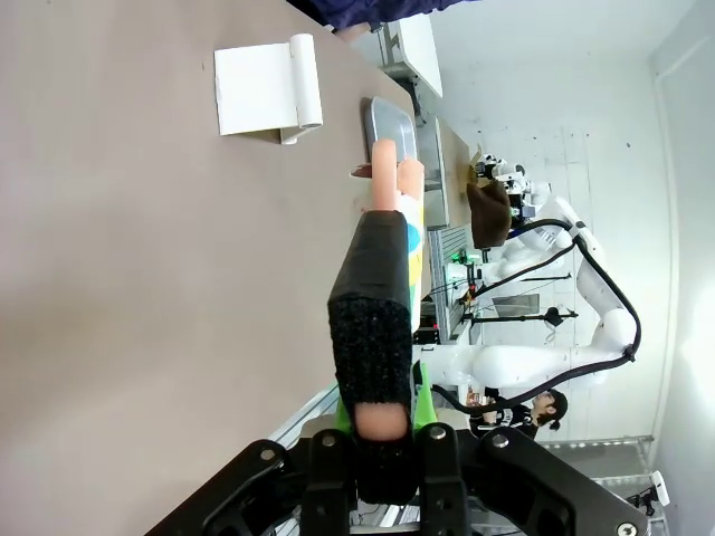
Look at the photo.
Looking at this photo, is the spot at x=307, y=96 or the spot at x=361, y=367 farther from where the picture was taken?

the spot at x=307, y=96

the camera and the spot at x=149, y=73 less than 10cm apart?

no

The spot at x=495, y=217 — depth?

roughly 92.5cm

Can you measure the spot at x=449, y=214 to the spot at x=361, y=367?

roughly 219.8cm

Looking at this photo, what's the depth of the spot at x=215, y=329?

roughly 38.7cm

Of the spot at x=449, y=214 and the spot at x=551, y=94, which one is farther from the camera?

the spot at x=551, y=94

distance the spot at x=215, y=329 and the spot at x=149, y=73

roughly 25.9cm

